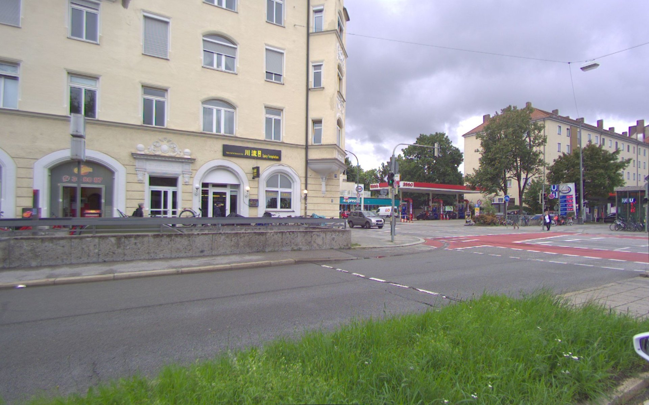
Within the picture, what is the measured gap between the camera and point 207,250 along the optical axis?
404 inches

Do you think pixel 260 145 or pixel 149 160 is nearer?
pixel 149 160

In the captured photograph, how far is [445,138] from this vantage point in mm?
73889

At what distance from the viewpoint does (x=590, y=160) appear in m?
46.9

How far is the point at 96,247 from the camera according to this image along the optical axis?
8.83m

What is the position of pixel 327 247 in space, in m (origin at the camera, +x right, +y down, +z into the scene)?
(0.02, 1.51, 12.27)

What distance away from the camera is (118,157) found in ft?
53.0

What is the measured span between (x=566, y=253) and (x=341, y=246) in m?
7.95

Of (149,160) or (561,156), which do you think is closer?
(149,160)

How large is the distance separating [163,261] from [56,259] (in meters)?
2.48

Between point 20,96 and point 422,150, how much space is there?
6939 cm

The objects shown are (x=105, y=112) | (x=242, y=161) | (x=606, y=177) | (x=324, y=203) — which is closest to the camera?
(x=105, y=112)

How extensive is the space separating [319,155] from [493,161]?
3017 cm

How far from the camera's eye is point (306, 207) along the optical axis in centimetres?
2142

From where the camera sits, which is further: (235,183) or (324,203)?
(324,203)

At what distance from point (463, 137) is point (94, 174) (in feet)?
217

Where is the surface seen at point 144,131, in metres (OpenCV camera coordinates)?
(-9.16, -3.54, 16.74)

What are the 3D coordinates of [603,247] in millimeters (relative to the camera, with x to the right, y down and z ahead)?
(11131, 1651, 13377)

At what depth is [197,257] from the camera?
9.72 meters

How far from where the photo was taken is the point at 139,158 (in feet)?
54.4

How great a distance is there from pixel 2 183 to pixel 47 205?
1702mm

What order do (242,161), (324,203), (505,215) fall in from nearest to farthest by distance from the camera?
(242,161)
(324,203)
(505,215)

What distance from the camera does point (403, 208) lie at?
52525 millimetres
